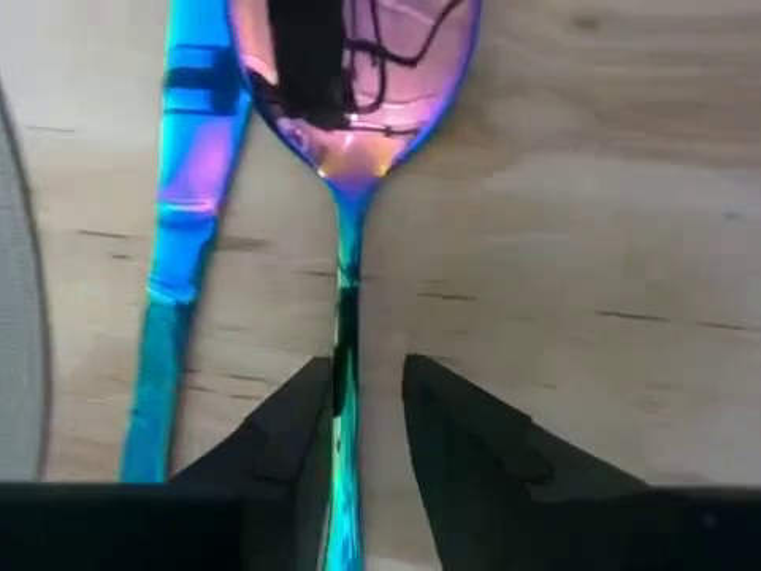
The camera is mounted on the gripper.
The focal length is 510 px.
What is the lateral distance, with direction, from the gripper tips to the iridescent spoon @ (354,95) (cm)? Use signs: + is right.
-0.4
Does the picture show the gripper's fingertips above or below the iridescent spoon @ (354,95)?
below
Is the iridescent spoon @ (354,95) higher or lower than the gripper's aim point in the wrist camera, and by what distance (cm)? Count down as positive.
-5.6
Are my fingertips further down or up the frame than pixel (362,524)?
up
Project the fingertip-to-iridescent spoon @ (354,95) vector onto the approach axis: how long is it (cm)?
0.5
